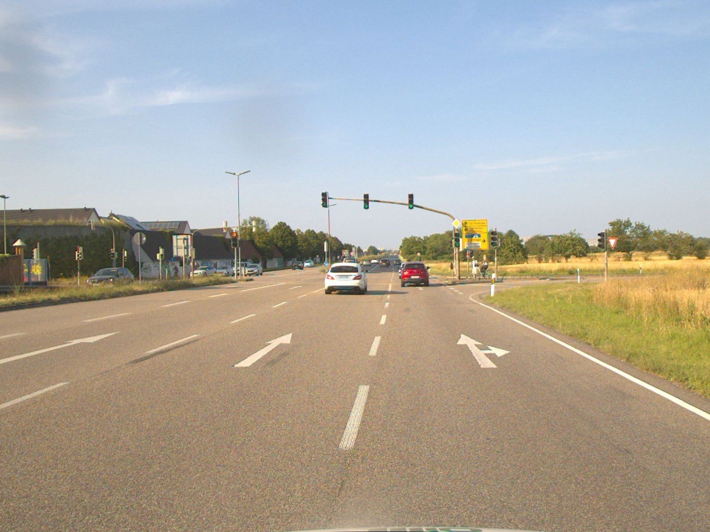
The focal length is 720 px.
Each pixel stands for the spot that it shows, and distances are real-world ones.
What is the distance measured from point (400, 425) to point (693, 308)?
1078 cm

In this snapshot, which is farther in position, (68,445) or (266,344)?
(266,344)

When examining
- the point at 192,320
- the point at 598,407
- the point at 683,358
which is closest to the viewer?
the point at 598,407

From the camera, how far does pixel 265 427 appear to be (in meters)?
6.66

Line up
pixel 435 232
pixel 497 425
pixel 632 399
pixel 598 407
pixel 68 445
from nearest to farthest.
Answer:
pixel 68 445, pixel 497 425, pixel 598 407, pixel 632 399, pixel 435 232

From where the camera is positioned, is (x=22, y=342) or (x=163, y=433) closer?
(x=163, y=433)

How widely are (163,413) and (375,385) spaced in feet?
8.66

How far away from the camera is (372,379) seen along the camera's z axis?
9.31 metres

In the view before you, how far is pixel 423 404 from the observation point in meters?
7.63

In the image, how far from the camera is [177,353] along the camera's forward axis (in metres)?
11.9

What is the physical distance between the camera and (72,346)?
42.7ft

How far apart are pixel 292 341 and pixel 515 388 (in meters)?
6.07

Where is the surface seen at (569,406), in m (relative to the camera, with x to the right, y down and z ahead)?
(2.23, 1.39, 7.37)

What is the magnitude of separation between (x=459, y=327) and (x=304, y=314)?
5728mm

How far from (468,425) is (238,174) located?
174ft

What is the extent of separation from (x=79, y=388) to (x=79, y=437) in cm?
259

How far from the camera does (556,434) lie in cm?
622

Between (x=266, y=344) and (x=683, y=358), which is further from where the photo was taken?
(x=266, y=344)

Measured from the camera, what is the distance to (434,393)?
27.0 feet

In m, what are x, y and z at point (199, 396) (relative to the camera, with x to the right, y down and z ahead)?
(-1.75, 1.40, 8.16)

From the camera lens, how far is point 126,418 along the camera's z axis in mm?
7140

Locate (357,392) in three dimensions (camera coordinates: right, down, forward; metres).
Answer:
(0.04, 1.39, 8.28)

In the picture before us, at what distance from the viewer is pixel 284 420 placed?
22.7ft
